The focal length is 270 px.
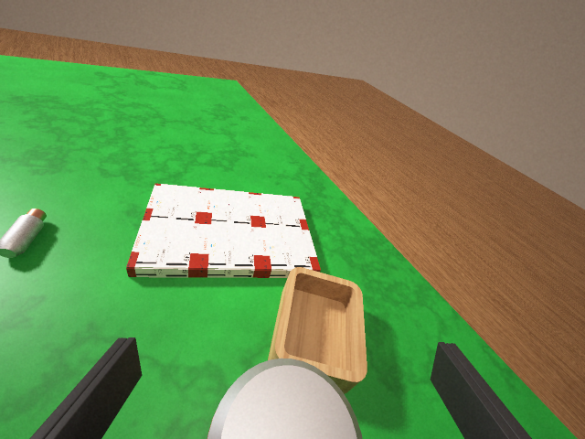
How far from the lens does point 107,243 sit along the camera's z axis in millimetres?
274

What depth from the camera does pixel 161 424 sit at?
0.595ft

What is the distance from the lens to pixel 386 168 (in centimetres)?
262.5

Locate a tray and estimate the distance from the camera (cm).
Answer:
(322, 326), 26.2 cm

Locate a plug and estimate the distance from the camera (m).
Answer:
[22,233], 0.240 m

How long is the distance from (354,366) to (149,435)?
154 mm

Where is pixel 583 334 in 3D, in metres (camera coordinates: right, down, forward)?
(1.735, 0.684, 1.585)

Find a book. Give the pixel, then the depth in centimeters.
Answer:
(220,235), 30.0 centimeters

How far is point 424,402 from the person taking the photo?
235 mm

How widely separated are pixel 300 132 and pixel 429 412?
108.67 inches

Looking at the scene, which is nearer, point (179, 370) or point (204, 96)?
point (179, 370)

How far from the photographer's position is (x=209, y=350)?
0.732 ft

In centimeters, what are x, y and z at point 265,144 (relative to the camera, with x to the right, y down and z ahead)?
(-5.3, -14.6, 52.0)

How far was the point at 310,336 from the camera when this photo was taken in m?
0.251

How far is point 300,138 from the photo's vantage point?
2653 mm

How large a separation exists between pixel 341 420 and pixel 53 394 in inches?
8.03

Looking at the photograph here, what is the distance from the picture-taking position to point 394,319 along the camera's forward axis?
292 millimetres

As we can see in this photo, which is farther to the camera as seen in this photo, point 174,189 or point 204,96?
point 204,96

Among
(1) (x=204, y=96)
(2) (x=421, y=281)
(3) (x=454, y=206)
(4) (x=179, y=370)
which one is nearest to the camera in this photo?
(4) (x=179, y=370)

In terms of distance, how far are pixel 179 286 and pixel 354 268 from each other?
0.202 m
